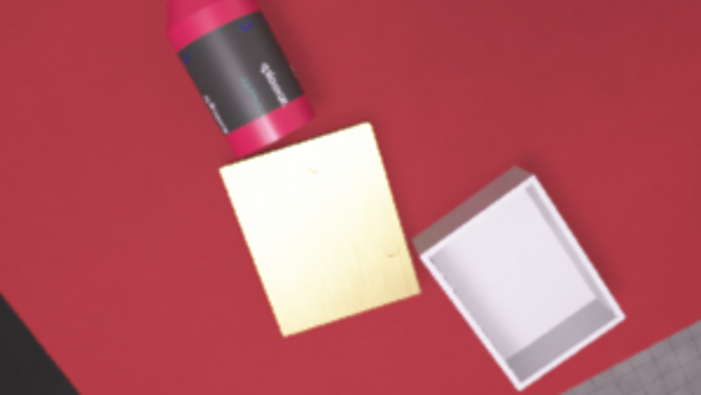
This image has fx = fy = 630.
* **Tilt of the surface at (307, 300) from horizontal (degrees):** 0
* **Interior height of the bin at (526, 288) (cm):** 3.8
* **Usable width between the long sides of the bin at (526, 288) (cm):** 8.3
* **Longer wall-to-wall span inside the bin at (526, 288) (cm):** 11.7
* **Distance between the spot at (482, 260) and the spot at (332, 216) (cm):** 11.5
